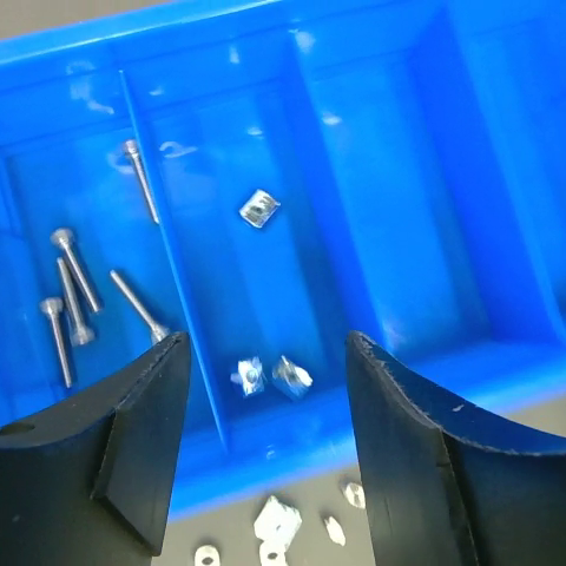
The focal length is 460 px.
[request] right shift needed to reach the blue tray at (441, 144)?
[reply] yes
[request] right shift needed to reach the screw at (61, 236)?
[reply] no
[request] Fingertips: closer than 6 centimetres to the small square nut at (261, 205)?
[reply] no
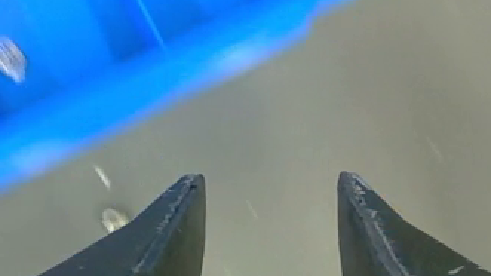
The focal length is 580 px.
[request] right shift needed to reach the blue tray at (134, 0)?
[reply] no
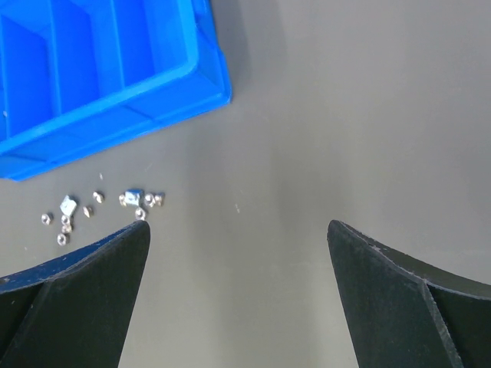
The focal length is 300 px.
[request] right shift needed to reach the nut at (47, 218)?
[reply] no
